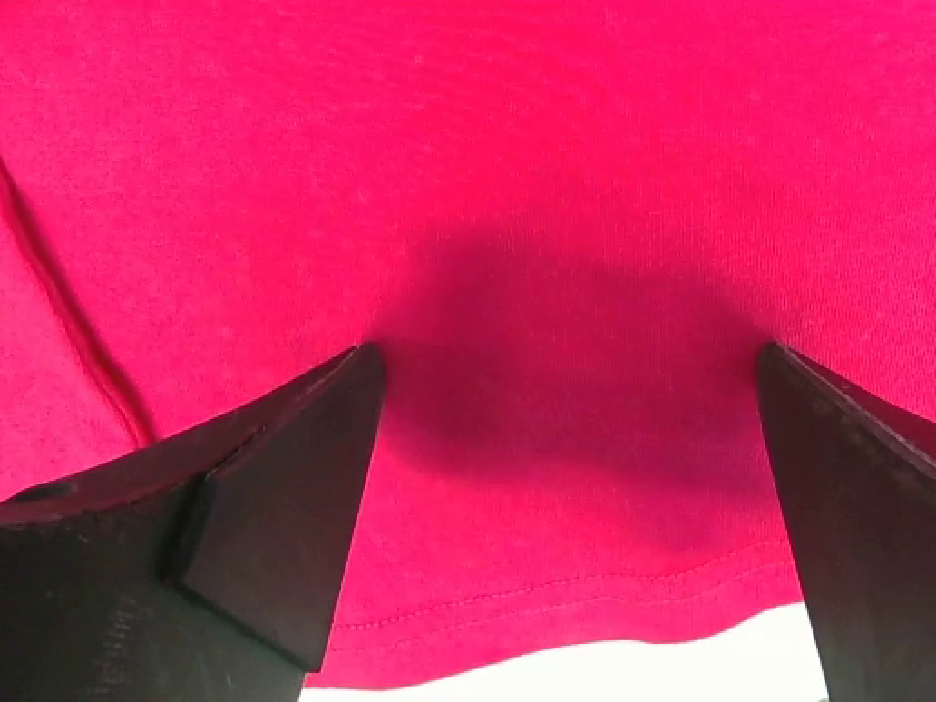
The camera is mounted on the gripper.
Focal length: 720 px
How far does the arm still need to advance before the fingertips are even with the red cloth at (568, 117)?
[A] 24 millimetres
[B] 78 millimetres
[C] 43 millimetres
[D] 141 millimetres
A
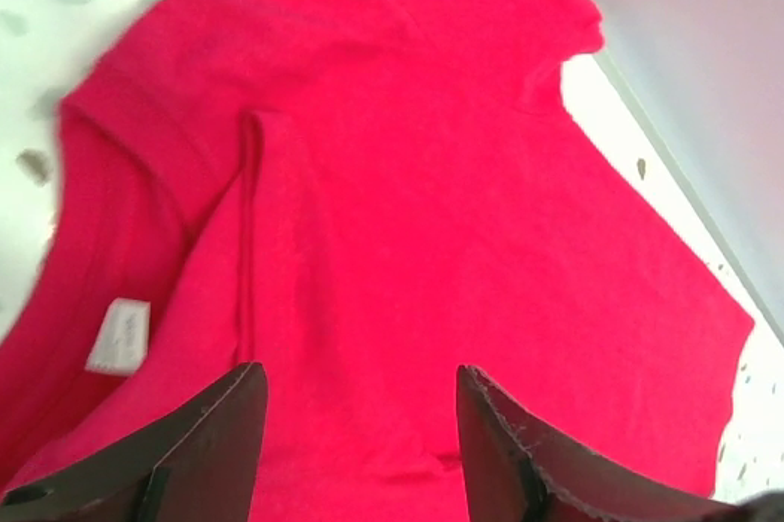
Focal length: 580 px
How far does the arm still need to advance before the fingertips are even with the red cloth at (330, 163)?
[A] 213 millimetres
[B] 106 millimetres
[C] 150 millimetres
C
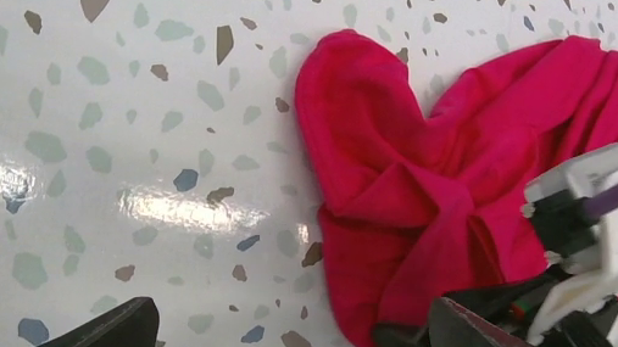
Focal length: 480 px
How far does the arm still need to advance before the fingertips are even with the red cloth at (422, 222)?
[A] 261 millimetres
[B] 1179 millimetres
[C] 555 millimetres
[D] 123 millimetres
D
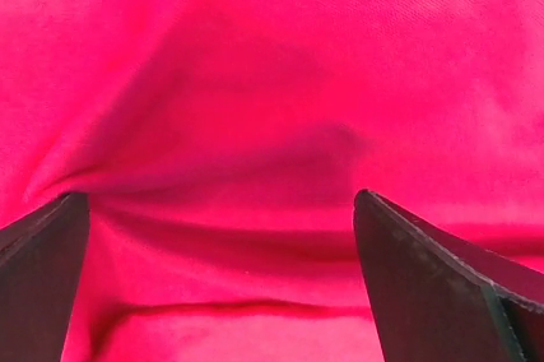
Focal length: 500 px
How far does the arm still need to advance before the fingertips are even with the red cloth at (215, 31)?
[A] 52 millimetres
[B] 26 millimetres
B
